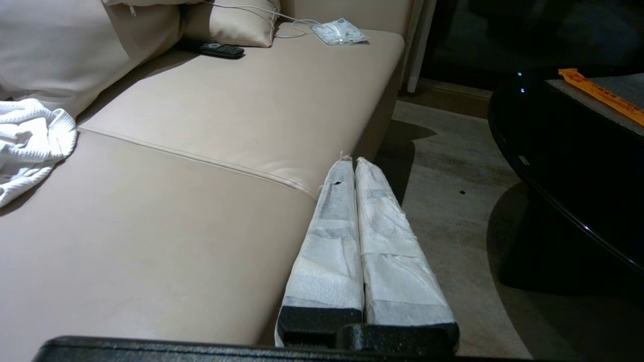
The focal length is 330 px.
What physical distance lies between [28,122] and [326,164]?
48.2cm

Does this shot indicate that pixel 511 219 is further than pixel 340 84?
Yes

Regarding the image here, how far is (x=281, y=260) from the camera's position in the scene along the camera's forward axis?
37.9cm

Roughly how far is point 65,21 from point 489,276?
1.10m

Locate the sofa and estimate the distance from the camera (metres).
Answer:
(201,151), 0.534 metres

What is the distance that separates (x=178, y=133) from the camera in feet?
1.87

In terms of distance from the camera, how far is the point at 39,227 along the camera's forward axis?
0.39 meters

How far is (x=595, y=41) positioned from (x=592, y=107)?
1.22 meters

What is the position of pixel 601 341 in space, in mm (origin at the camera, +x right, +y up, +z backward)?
(651, -364, -753)

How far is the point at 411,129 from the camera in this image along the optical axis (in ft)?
4.71

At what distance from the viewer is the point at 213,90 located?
27.14 inches

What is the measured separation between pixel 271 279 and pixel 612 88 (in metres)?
0.94

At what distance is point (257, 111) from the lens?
63.3cm

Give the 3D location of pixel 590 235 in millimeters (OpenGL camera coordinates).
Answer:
(353, -67, -424)

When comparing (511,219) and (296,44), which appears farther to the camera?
(511,219)

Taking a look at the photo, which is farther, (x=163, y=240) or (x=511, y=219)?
(x=511, y=219)

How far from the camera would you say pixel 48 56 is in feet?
1.82

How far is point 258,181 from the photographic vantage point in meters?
0.48
